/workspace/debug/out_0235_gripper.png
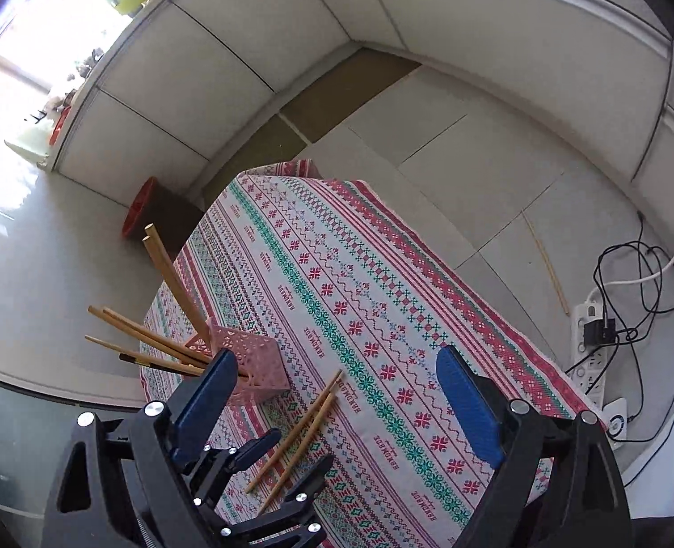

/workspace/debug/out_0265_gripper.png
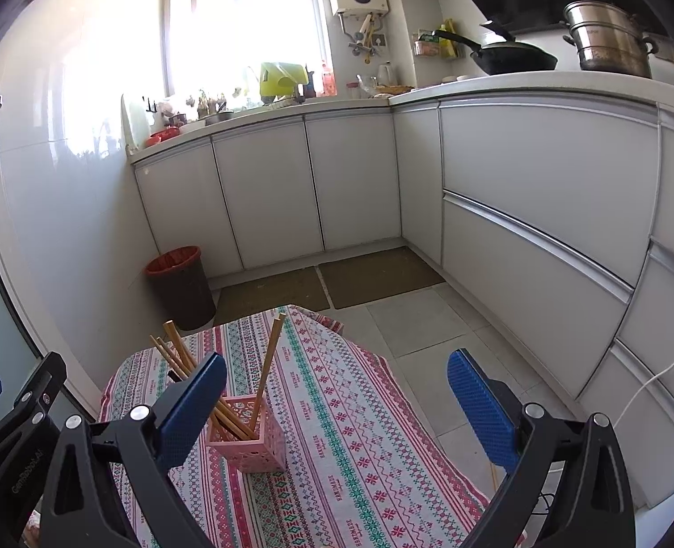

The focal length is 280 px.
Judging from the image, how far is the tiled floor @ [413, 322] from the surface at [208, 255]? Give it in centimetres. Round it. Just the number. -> 98
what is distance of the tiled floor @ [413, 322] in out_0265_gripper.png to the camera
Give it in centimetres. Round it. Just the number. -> 96
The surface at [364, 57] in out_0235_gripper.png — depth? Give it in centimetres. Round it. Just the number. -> 89
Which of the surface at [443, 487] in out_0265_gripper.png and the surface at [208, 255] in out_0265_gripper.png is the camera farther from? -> surface at [208, 255] in out_0265_gripper.png
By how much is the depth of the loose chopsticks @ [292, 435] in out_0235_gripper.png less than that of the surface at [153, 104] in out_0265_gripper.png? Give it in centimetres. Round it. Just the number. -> 84
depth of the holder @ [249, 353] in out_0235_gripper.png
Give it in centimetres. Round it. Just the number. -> 28
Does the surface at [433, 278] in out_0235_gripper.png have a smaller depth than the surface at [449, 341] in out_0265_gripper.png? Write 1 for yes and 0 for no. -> 1
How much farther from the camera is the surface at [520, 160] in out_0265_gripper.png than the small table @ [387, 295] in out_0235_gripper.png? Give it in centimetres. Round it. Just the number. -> 25
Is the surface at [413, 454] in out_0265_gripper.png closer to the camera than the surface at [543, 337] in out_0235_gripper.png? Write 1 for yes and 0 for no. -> 1
